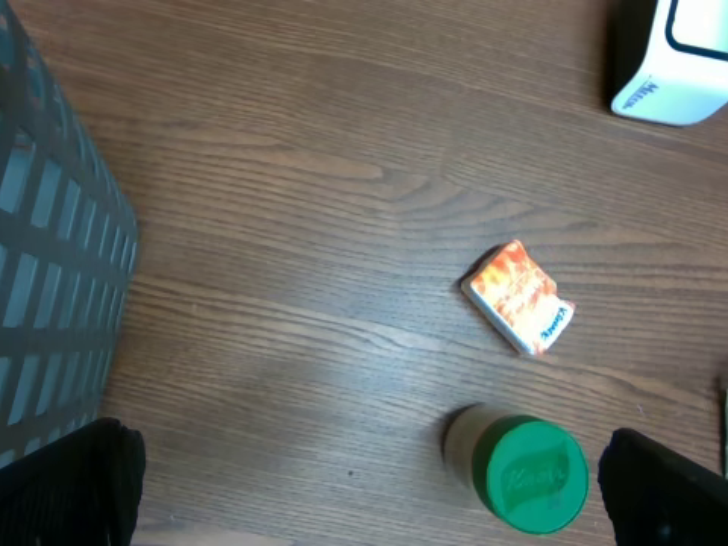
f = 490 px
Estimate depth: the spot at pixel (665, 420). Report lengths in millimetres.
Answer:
396 millimetres.
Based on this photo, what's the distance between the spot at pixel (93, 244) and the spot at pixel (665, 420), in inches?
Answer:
16.9 inches.
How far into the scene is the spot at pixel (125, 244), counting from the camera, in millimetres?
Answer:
307 millimetres.
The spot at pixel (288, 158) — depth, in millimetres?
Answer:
386 millimetres.
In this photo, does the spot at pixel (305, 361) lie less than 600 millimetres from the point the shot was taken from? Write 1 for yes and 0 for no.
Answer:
1
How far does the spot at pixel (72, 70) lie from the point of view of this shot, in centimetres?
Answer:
37.4 centimetres.
